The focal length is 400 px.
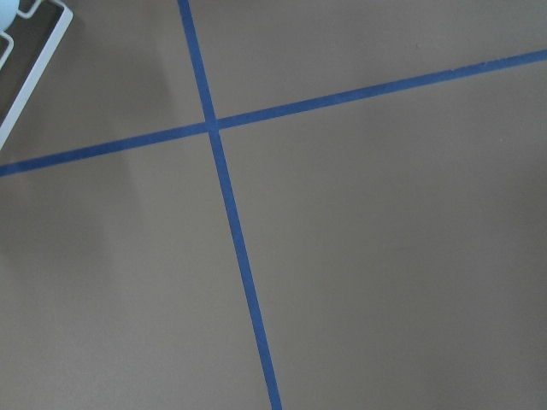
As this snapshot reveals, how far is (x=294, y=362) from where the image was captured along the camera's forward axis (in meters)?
0.372

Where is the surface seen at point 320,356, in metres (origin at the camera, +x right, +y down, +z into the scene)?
(0.043, 0.140, 0.373)

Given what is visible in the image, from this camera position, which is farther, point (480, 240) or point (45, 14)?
point (480, 240)

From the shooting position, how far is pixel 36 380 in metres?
0.357

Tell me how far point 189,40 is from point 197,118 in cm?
6.8

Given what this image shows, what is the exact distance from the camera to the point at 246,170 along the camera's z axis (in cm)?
36.1

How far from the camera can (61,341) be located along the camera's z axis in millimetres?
357

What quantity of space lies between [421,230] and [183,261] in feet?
0.732

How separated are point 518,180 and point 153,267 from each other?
13.83 inches

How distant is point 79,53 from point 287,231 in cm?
24.1

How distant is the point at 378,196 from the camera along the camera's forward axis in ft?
1.213

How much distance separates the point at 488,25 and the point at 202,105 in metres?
0.275

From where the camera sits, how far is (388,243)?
0.372 meters

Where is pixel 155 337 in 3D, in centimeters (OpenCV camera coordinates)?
(-10.8, 11.9, 36.2)

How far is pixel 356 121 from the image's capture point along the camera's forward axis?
0.365m

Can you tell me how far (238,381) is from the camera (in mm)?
369

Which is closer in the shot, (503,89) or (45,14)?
(45,14)

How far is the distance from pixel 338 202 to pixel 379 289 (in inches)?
3.59

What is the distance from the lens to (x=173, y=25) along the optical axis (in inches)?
13.79

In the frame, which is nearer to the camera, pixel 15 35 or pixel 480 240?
pixel 15 35

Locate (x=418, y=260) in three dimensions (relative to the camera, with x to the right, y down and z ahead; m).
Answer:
(0.136, 0.051, 0.375)
